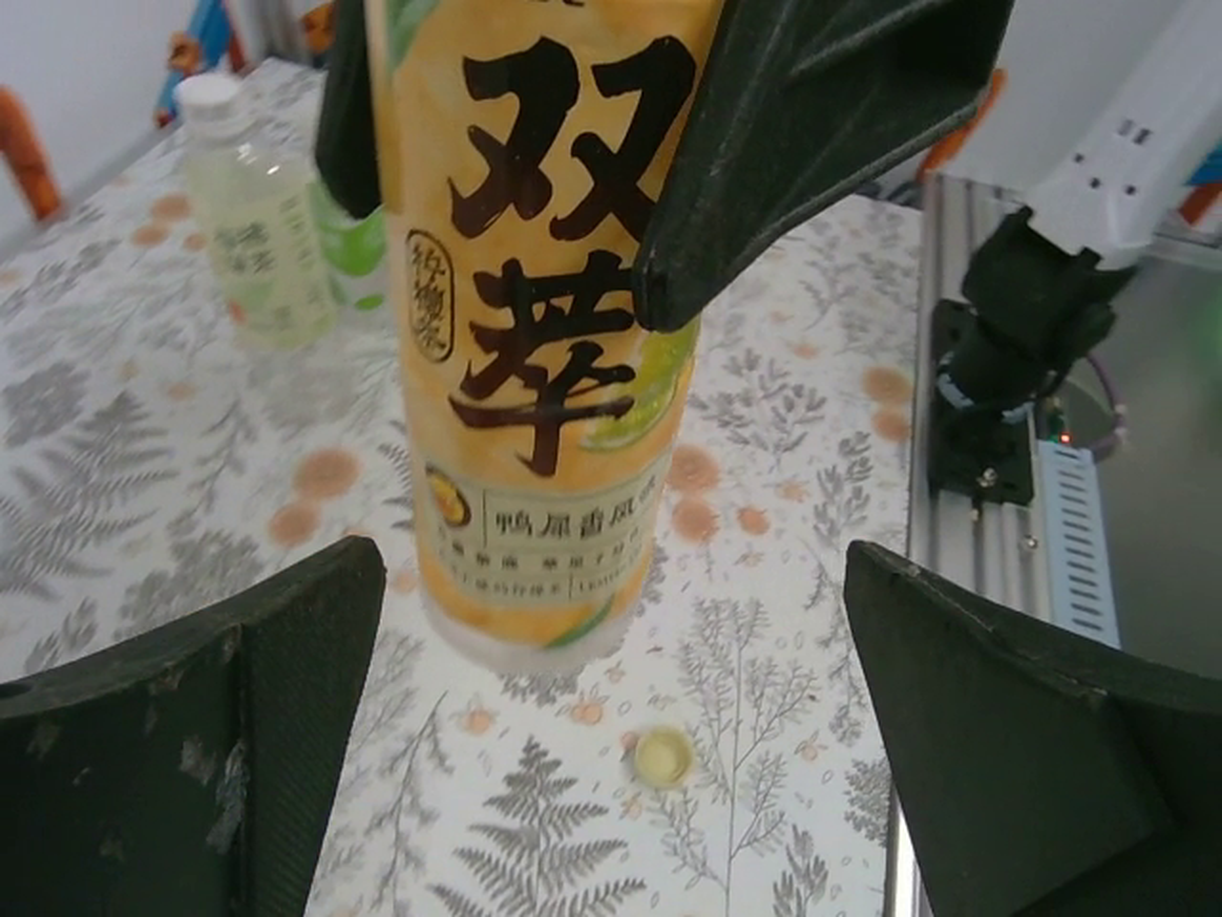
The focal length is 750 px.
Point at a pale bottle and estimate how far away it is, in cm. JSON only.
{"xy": [264, 230], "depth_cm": 38.6}
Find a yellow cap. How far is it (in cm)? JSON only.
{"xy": [663, 755], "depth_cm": 39.1}
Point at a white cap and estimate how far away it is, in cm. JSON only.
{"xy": [207, 90], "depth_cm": 35.0}
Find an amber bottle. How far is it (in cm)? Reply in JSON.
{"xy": [535, 365], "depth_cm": 12.8}
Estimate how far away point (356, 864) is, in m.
0.350
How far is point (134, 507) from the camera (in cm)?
45.6
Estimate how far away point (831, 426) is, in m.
0.541
